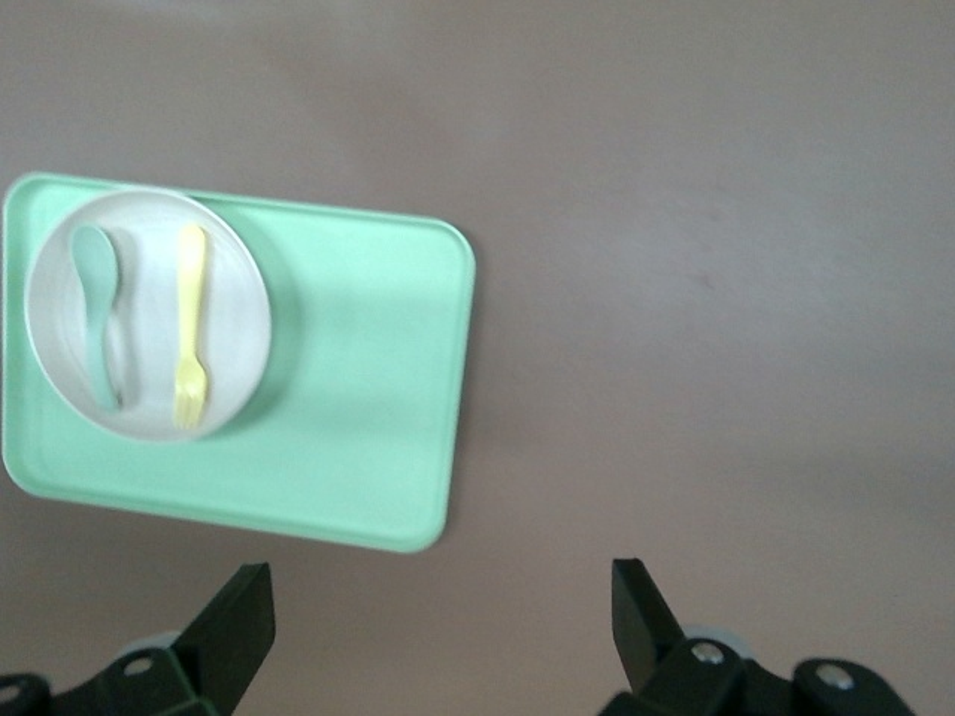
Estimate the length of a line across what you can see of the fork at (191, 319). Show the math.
Actual size ~ 16.3 cm
Endpoints: (189, 429), (194, 224)
Apparent size = sqrt((194 - 189)**2 + (429 - 224)**2) = 205 px
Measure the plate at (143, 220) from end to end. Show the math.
Actual size ~ 19.5 cm
Endpoints: (136, 190), (159, 440)
Apparent size = sqrt((159 - 136)**2 + (440 - 190)**2) = 251 px
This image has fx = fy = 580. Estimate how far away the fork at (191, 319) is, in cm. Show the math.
Distance from the camera = focal length * actual size / apparent size = 580 * 16.3 / 205 = 46.1 cm
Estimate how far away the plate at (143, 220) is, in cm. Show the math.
Distance from the camera = focal length * actual size / apparent size = 580 * 19.5 / 251 = 45.1 cm
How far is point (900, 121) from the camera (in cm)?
40.8
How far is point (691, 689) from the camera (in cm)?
9.4
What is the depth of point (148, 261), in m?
0.458
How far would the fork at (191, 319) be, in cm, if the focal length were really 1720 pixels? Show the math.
Distance from the camera = focal length * actual size / apparent size = 1720 * 16.3 / 205 = 136.8 cm
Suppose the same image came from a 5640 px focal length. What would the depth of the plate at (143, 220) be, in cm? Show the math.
Distance from the camera = focal length * actual size / apparent size = 5640 * 19.5 / 251 = 438.2 cm
